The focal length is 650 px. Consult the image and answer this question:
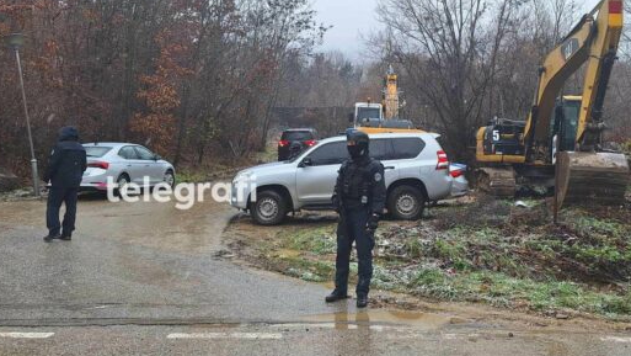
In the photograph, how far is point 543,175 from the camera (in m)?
16.4

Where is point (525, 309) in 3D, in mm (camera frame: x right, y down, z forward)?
(2235, 1398, 6865)

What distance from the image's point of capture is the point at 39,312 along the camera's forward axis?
6.74 m

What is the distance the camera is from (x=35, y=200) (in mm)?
17394

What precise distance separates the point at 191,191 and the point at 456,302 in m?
14.3

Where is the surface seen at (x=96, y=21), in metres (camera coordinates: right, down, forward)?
(-8.22, -5.90, 24.96)

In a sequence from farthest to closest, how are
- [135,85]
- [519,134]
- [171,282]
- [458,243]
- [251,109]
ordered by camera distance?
[251,109] → [135,85] → [519,134] → [458,243] → [171,282]

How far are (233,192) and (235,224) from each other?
2.12 ft

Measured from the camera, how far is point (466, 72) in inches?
962

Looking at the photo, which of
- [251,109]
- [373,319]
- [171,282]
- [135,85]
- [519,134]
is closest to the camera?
[373,319]

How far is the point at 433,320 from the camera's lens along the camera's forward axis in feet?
21.2

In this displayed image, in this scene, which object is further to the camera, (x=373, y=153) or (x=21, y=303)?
(x=373, y=153)

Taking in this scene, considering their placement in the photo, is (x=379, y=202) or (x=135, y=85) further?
(x=135, y=85)

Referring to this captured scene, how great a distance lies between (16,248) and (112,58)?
16.8m

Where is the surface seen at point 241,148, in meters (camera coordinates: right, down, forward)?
(-3.82, -1.56, 34.39)

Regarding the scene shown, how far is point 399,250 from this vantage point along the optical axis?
959cm

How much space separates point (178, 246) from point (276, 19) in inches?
1086

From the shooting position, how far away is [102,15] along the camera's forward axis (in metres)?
25.3

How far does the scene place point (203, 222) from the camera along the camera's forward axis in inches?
535

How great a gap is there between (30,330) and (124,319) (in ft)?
2.63

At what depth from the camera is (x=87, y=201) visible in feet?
56.8

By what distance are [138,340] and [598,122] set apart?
9.60m
